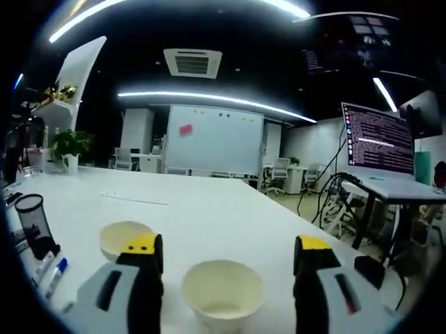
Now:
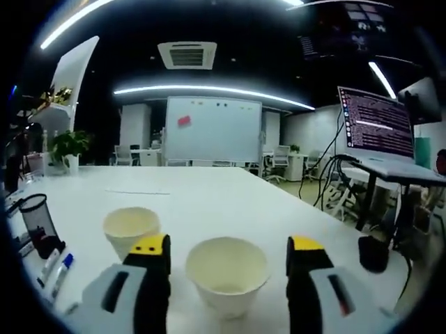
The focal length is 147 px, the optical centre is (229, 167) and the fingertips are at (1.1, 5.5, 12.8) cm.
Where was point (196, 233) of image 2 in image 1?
[192, 248]
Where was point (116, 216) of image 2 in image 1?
[112, 228]
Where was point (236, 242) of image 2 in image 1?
[231, 264]
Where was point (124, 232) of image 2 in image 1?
[119, 246]
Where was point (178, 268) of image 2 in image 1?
[174, 285]
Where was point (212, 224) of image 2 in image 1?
[208, 239]
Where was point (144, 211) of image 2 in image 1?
[140, 225]
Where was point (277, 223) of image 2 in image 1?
[274, 241]
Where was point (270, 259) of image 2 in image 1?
[265, 284]
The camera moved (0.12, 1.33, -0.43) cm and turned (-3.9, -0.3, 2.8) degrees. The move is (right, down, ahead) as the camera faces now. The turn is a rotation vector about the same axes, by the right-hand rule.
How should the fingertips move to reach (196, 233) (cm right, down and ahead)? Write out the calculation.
In image 1: (192, 248)
Lens distortion: too large to triangulate
Depth ~ 26.9 cm
Right of the camera ~ -6.6 cm
Down from the camera ~ 13.3 cm
Offset = (right, down, depth) - fingertips = (-6.6, 13.3, 26.9) - (1.1, 5.5, 12.8) = (-7.7, 7.8, 14.1) cm
Between the fingers? no
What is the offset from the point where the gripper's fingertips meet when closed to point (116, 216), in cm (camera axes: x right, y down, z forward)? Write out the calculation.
In image 1: (112, 228)
Lens distortion: too large to triangulate
Depth ~ 13.6 cm
Right of the camera ~ -14.2 cm
Down from the camera ~ 6.1 cm
Offset = (right, down, depth) - fingertips = (-14.2, 6.1, 13.6) - (1.1, 5.5, 12.8) = (-15.3, 0.6, 0.8) cm
Between the fingers? no
